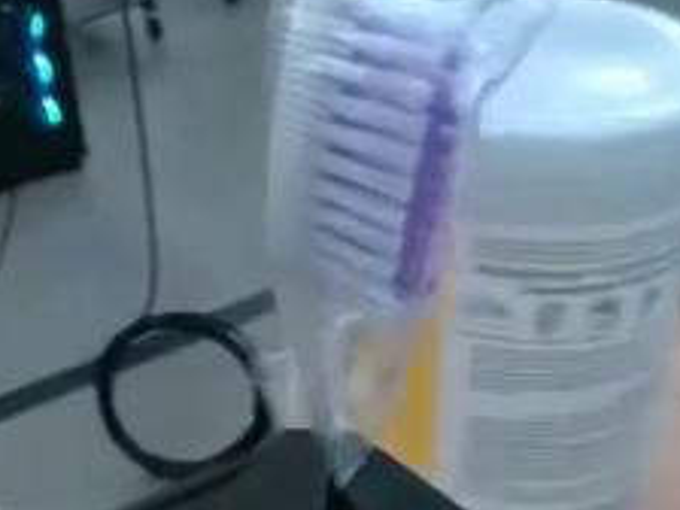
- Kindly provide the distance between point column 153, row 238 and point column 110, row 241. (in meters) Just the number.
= 0.10
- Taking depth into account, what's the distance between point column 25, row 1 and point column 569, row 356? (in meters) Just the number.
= 2.22
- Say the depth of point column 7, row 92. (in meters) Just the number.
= 2.33
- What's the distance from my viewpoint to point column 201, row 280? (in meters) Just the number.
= 2.07
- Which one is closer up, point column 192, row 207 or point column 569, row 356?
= point column 569, row 356
